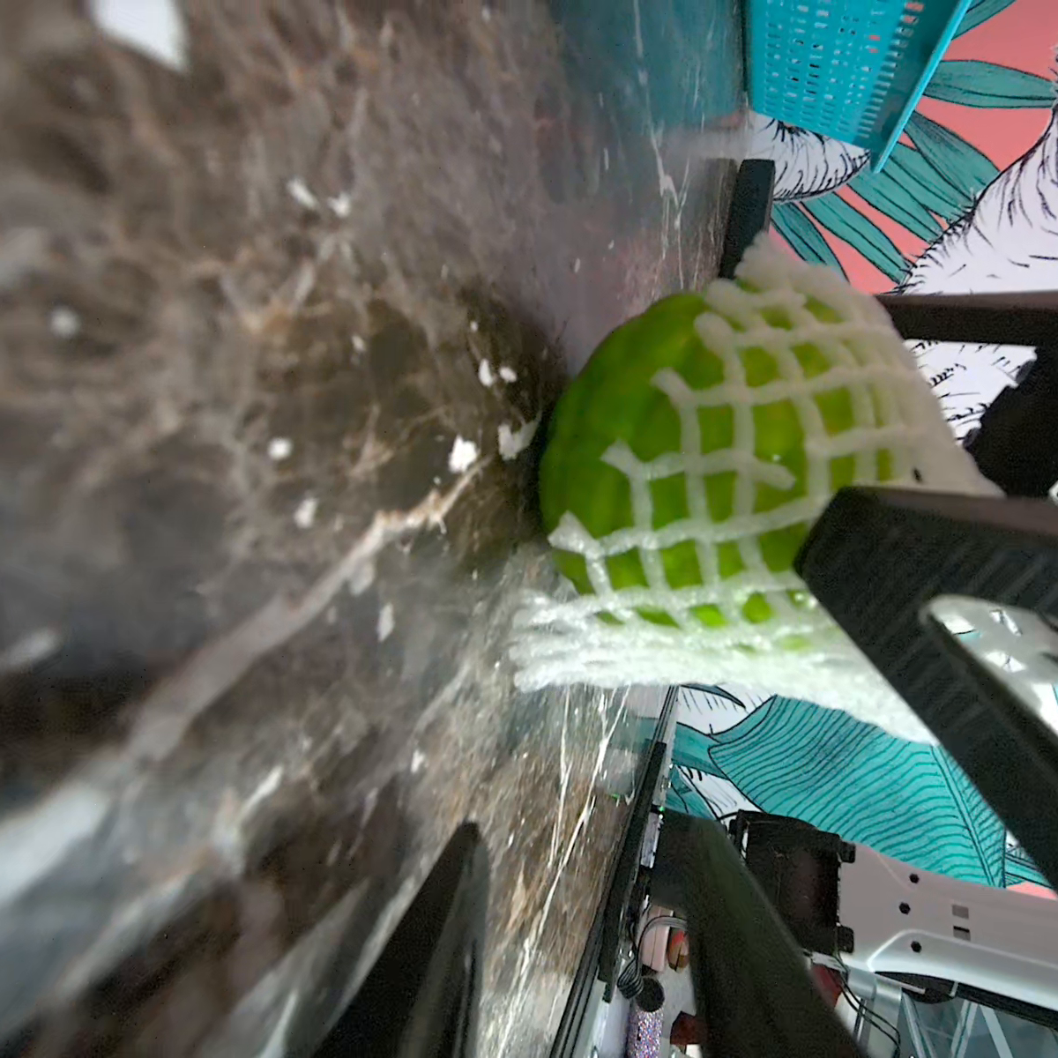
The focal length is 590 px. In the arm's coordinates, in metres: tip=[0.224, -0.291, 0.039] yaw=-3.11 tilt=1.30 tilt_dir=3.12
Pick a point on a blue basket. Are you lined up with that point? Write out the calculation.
Blue basket: at (841, 56)
Where the gripper would land if lowered vertically: (583, 849)
Error right in the image ≈ 0.395 m
Error up in the image ≈ 0.136 m
Image right, in the arm's axes = (cos(yaw), sin(yaw)) = (cos(-3.11), sin(-3.11)) = (-1.000, -0.032)
Image up, in the arm's axes = (-sin(yaw), cos(yaw)) = (0.032, -1.000)
Move = error right * image right + error up * image up = 0.395 * (-1.000, -0.032) + 0.136 * (0.032, -1.000) = (-0.391, -0.149) m
Goal = tip + move = (0.224, -0.291) + (-0.391, -0.149) = (-0.167, -0.440) m
Length of the move = sqrt((-0.391)^2 + (-0.149)^2) = 0.418 m
Lined up (within 0.02 m)? 0.418 >= 0.02, so no
